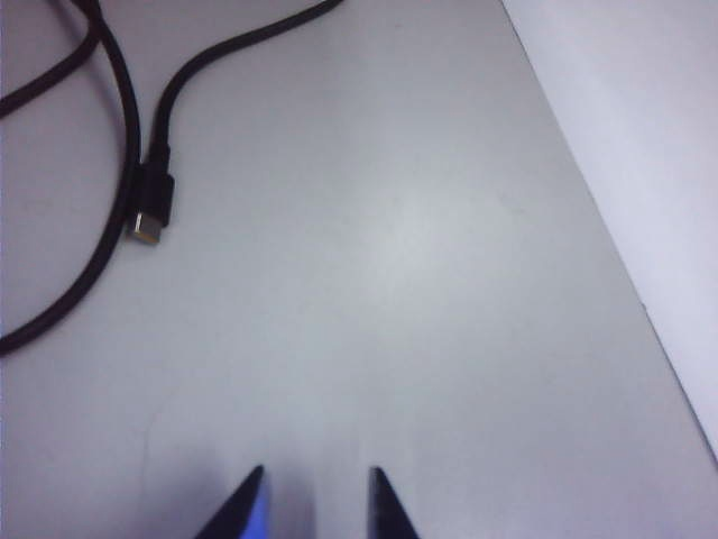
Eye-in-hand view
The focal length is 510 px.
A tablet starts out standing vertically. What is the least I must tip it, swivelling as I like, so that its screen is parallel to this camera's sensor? 59 degrees.
